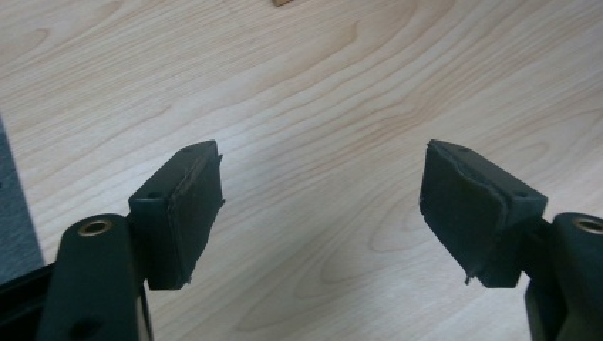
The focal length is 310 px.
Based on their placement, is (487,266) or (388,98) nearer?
(487,266)

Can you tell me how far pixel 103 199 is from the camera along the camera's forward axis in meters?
0.165

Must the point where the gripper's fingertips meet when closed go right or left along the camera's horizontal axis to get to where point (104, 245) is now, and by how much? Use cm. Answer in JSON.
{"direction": "left", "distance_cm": 4.7}

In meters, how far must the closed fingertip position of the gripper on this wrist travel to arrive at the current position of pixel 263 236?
0.070

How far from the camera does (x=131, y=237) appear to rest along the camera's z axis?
0.071 meters

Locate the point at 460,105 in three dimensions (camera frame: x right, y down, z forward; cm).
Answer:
(9.8, -4.0, 19.0)

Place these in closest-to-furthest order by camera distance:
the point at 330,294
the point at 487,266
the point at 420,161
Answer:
the point at 487,266 → the point at 330,294 → the point at 420,161

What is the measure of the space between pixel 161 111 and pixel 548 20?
0.268 metres

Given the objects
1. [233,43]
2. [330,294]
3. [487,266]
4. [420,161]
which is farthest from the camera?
[233,43]

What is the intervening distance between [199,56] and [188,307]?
5.84 inches

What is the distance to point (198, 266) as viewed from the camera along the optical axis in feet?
0.508

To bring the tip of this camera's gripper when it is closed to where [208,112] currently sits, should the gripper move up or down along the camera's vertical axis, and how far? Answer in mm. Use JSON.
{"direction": "up", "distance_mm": 30}

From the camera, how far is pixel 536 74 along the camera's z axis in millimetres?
199

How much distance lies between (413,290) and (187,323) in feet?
0.365

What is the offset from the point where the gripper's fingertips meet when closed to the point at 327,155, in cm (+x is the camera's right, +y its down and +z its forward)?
(1.0, -0.4, 6.9)

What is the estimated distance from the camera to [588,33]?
0.211 m

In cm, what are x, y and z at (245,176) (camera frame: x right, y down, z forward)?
(-3.1, 0.3, 17.1)

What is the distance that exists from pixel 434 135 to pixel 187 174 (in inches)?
5.85

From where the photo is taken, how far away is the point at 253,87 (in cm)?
19.0

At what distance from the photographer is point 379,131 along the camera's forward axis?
18.2 centimetres

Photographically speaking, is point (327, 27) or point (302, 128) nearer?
point (302, 128)

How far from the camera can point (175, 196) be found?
7.6 centimetres

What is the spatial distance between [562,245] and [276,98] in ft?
0.507

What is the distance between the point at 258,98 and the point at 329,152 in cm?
5.5

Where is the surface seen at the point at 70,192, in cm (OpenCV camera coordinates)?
(-12.5, 1.2, 16.6)

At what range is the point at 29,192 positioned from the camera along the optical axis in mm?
165

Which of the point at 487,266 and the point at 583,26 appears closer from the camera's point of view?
the point at 487,266
